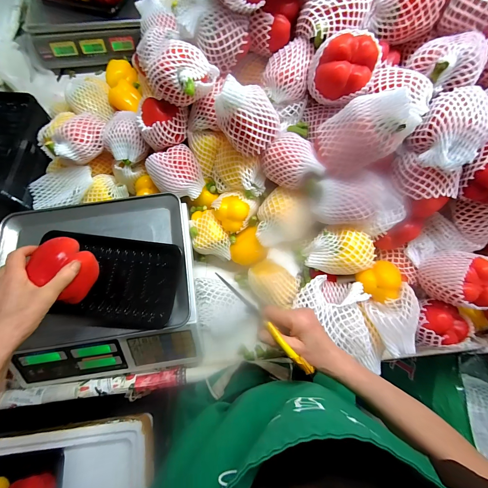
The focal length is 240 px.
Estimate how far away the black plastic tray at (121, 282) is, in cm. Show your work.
Edge pixels: (41, 242), (182, 259)
Actual size ≈ 24.1 cm
Apparent size = √((182 − 41)² + (259 − 242)²) = 142 px
Depth = focal length × actual size / apparent size = 240 × 24.1 / 142 = 40.7 cm
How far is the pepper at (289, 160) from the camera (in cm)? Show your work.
Edge pixels: (263, 172), (312, 145)
Actual size ≈ 9.8 cm
Apparent size = √((312 − 263)² + (172 − 145)²) = 56 px
Depth = focal length × actual size / apparent size = 240 × 9.8 / 56 = 42.0 cm
